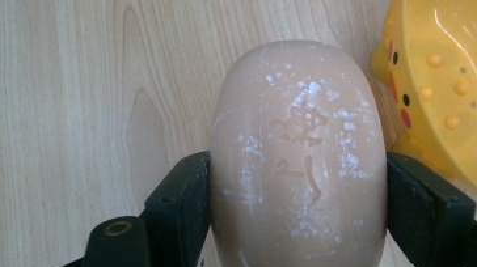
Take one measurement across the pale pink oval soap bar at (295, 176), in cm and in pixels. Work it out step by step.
Real size ≈ 5.2 cm
Endpoints: (211, 176), (385, 176)
Size in the image = 385 - 211 = 174 px
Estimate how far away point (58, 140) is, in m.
0.169
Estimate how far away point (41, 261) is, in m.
0.157
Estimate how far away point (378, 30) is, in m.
0.187
